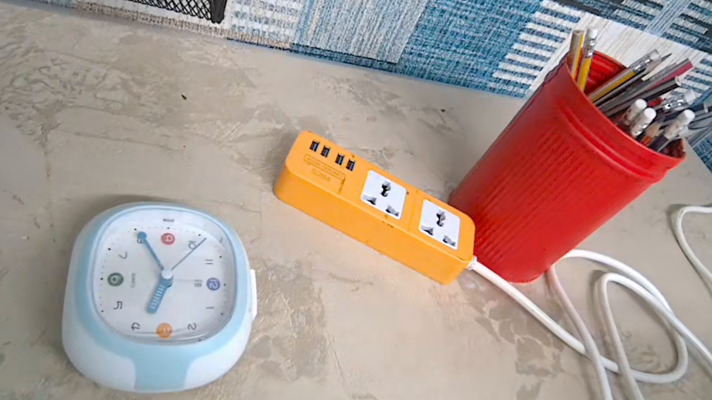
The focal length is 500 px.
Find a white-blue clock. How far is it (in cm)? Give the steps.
Location: (159, 299)
Edges: (152, 392), (170, 204)
Apparent size = √((170 − 152)² + (392 − 204)²) = 189 px
Real size ≈ 9.9 cm
Depth = focal length × real size / apparent size = 500 × 9.9 / 189 = 26.2 cm
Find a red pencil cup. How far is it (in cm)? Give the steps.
Location: (563, 170)
Edges: (491, 269), (611, 122)
Apparent size = √((611 − 491)² + (269 − 122)²) = 190 px
Real size ≈ 14.7 cm
Depth = focal length × real size / apparent size = 500 × 14.7 / 190 = 38.7 cm
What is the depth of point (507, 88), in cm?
64.5
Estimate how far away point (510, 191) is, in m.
0.39
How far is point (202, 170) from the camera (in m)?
0.36
